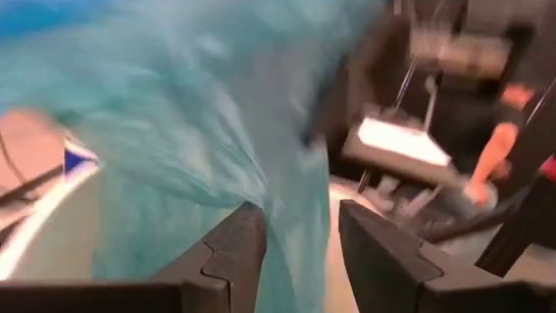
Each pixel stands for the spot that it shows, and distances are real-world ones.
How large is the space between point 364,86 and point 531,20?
0.09 metres

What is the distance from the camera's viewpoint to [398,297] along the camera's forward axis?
0.221 ft

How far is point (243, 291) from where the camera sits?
0.07 metres

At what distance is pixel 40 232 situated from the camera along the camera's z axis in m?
0.17

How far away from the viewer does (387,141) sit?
107.8cm

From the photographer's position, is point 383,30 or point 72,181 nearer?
point 383,30

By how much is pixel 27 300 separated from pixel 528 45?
0.22 metres

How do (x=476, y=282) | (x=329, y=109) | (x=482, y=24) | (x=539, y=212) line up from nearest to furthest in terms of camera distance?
(x=476, y=282) → (x=329, y=109) → (x=482, y=24) → (x=539, y=212)

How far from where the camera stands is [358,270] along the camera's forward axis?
0.09 metres

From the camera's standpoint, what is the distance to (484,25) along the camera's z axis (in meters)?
0.16

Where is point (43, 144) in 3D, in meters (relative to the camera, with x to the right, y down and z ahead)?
(-1.440, -0.075, 1.985)

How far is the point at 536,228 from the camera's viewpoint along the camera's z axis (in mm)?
503

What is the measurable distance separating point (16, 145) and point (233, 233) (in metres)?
2.38

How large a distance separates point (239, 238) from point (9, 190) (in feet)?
6.66

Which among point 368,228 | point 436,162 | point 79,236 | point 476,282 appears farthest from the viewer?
point 436,162

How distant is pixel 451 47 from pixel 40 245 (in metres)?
0.24

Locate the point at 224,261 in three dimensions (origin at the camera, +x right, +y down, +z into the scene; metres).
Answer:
(-0.010, 0.021, 0.064)

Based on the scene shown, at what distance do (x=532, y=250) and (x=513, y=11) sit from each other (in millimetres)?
520

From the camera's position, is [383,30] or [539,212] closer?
[383,30]

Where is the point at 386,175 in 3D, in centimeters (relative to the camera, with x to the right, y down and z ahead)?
(31.7, 5.7, 97.5)

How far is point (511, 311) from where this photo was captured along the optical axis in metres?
0.04

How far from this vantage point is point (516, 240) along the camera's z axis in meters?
0.52
